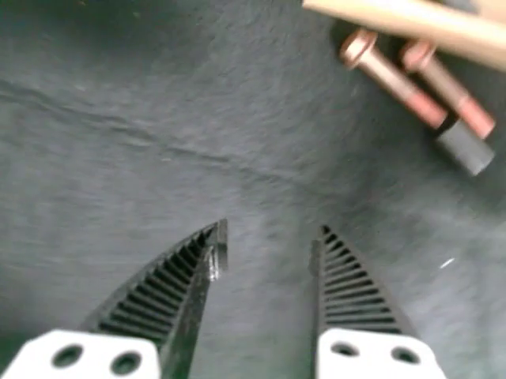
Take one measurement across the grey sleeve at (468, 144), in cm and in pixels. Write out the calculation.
Real span ≈ 1.8 cm
Edge pixels: (454, 159), (476, 136)
Span in pixels = √((476 - 454)² + (159 - 136)²) = 32 px
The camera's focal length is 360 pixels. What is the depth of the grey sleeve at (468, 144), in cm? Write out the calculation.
Depth = focal length × real span / span in pixels = 360 × 1.8 / 32 = 20.2 cm
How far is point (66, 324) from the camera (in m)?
0.220
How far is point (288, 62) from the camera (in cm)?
19.5
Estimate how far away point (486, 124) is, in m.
0.201
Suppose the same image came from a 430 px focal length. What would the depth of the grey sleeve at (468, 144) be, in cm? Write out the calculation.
Depth = focal length × real span / span in pixels = 430 × 1.8 / 32 = 24.2 cm
